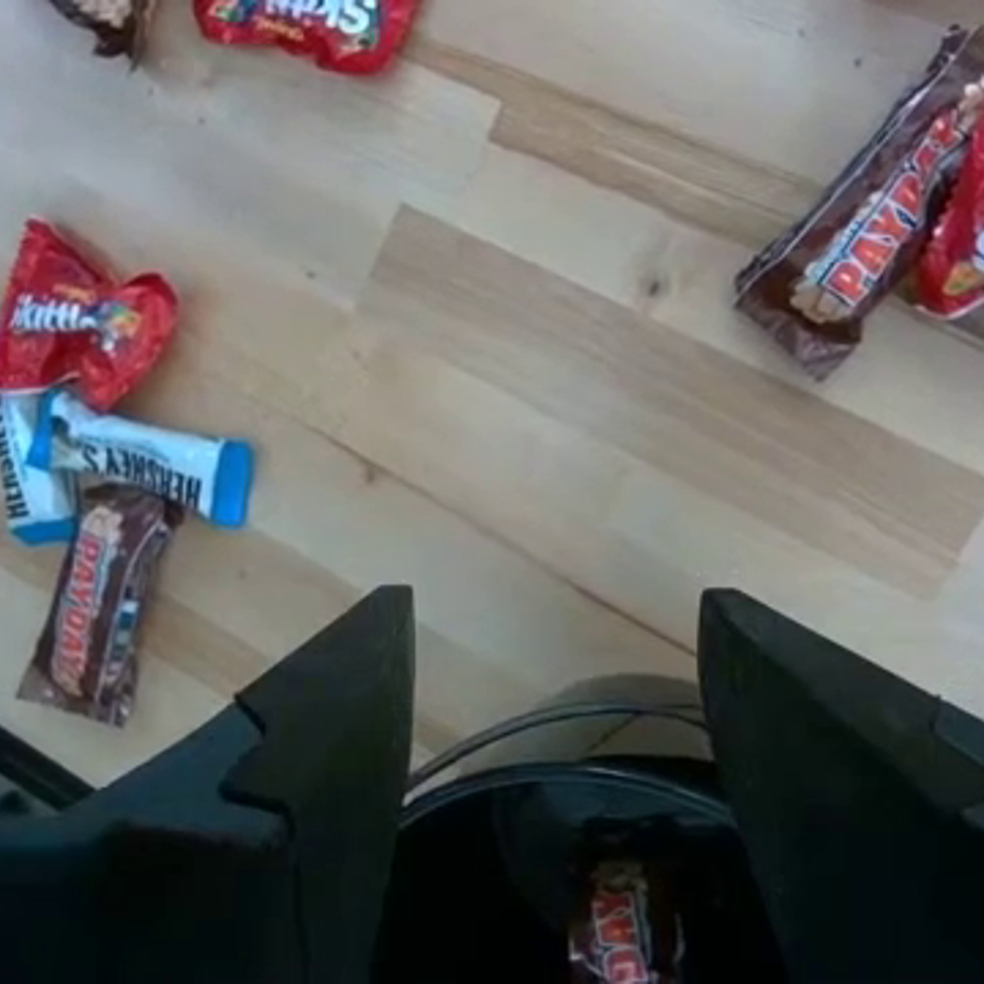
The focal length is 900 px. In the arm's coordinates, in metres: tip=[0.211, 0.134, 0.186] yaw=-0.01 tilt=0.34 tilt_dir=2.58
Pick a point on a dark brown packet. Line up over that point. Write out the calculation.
Dark brown packet: at (832, 269)
Going straight down, the gripper lands at: (700, 437)
Error right in the image ≈ 0.036 m
Error up in the image ≈ 0.053 m
Image right, in the arm's axes = (cos(yaw), sin(yaw)) = (cos(-0.01), sin(-0.01)) = (1.000, -0.010)
Image up, in the arm's axes = (-sin(yaw), cos(yaw)) = (0.010, 1.000)
Move = error right · image right + error up · image up = 0.036 · (1.000, -0.010) + 0.053 · (0.010, 1.000) = (0.037, 0.053) m
Goal = tip + move = (0.211, 0.134) + (0.037, 0.053) = (0.248, 0.187) m
Length of the move = √(0.037² + 0.053²) = 0.065 m
Lined up already (within 0.02 m)? 0.065 ≥ 0.02, so no
